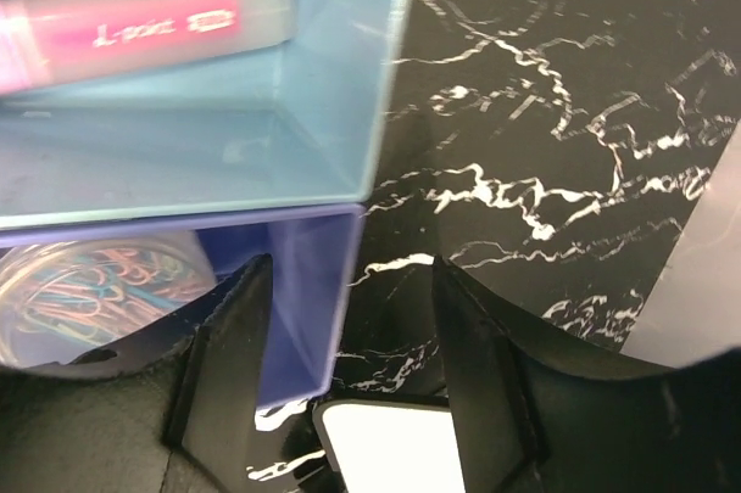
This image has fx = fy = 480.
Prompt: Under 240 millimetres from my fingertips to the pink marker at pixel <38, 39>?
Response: Yes

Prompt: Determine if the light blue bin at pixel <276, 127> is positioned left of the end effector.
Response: Yes

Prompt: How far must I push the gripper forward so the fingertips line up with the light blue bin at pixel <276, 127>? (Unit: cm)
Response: 4.1 centimetres

